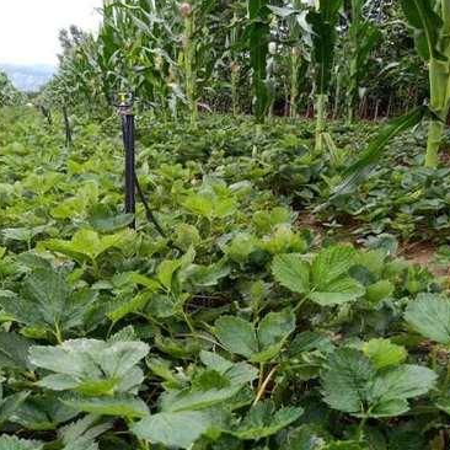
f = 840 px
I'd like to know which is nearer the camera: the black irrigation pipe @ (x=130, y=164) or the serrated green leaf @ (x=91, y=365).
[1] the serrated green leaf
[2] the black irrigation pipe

1

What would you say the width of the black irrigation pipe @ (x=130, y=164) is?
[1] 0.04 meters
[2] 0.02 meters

2

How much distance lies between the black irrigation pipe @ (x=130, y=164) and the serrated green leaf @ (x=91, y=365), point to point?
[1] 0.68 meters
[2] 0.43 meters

1

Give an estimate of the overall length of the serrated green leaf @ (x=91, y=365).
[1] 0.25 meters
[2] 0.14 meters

2

